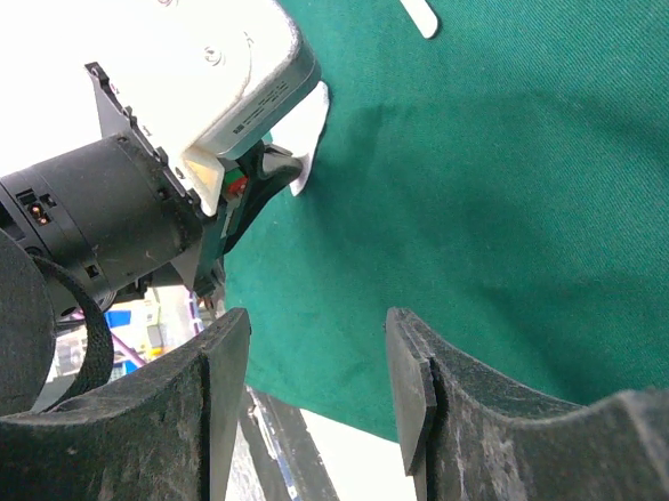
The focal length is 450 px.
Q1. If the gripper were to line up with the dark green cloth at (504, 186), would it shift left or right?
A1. Right

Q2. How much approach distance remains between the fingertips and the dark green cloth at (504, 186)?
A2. 0.04 meters

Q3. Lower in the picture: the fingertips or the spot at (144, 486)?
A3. The spot at (144, 486)

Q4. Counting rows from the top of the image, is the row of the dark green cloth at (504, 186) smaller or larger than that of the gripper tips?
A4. Smaller

